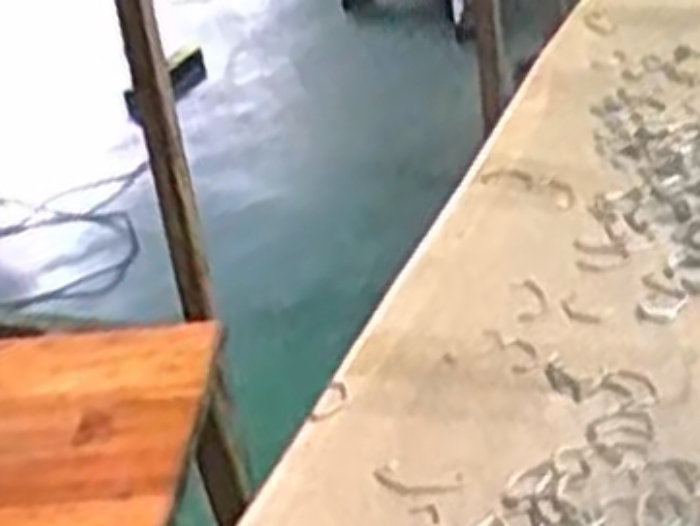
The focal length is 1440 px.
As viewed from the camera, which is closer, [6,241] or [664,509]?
[664,509]

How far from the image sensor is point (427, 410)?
757 millimetres

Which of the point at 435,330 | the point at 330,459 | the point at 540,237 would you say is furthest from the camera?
the point at 540,237

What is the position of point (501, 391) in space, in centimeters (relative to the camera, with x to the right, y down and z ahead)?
(8.0, 6.8, 76.4)

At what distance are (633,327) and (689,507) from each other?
0.564 ft

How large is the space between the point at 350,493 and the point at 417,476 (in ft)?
0.111

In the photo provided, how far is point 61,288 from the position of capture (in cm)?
265.1

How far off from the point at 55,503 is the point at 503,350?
0.395 meters

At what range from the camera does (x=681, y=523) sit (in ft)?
2.119

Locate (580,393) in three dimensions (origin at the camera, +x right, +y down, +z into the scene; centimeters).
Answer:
(12.1, 6.8, 74.9)

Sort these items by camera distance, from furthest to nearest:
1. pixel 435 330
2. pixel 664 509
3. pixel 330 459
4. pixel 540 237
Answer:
pixel 540 237
pixel 435 330
pixel 330 459
pixel 664 509

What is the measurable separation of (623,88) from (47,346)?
1.675ft

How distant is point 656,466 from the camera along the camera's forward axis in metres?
0.686

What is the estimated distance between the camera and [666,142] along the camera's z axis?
0.998 metres

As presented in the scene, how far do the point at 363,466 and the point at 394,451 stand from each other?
0.017m

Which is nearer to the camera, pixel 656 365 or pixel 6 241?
pixel 656 365

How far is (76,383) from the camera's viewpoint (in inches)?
44.92

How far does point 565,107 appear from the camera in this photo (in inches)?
41.87

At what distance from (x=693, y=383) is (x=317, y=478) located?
0.655 feet

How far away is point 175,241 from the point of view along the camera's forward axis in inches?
60.49

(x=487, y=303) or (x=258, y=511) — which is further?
(x=487, y=303)

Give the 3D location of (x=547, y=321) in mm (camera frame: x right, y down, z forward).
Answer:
(113, 33, 817)

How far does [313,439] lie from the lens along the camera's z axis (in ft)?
2.457
